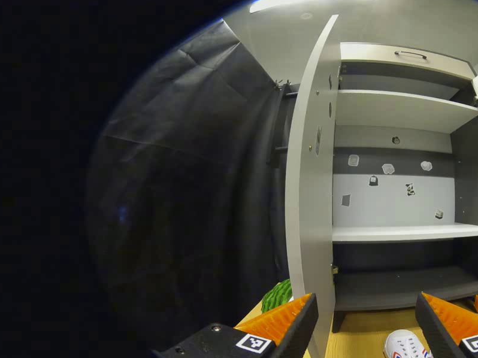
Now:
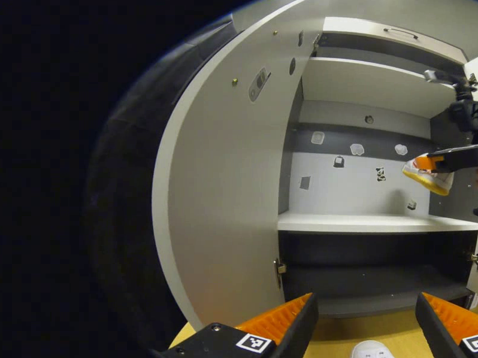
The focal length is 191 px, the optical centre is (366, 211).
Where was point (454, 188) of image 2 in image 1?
[474, 198]
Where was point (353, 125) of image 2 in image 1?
[382, 146]
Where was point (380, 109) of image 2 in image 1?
[404, 129]
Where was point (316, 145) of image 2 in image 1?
[353, 167]
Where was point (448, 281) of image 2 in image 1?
[470, 279]
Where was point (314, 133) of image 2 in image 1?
[350, 156]
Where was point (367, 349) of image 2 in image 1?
[399, 336]
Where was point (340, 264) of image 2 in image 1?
[379, 268]
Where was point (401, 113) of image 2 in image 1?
[423, 132]
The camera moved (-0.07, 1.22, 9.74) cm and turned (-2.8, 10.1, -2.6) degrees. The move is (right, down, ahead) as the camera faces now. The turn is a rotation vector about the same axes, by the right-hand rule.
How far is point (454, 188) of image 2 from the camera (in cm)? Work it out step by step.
In image 1: (474, 198)
Lens distortion: too large to triangulate
Depth by eye: about 51.9 cm
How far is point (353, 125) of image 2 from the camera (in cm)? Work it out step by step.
In image 1: (382, 146)
Lens distortion: too large to triangulate
Depth by eye: about 56.1 cm
